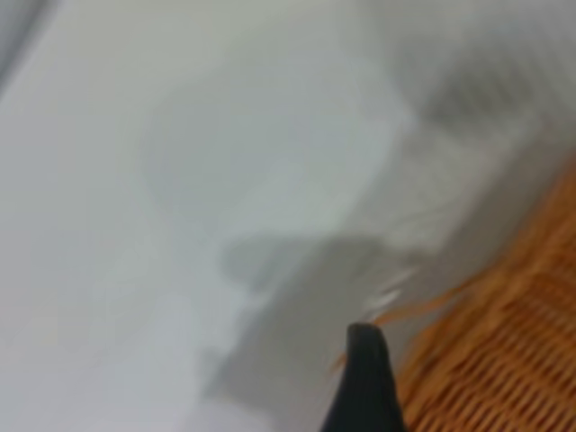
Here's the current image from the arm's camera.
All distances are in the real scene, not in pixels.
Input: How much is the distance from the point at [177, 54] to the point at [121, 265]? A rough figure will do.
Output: 137 mm.
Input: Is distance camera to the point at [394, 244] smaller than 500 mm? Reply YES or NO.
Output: YES.
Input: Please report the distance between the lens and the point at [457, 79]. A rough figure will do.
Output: 313 mm.
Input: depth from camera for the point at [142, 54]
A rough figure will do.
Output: 351 mm.
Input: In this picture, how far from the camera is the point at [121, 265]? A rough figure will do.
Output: 341 mm.
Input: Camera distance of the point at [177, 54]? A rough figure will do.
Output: 350 mm.
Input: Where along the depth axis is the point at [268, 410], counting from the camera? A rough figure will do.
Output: 333 mm.
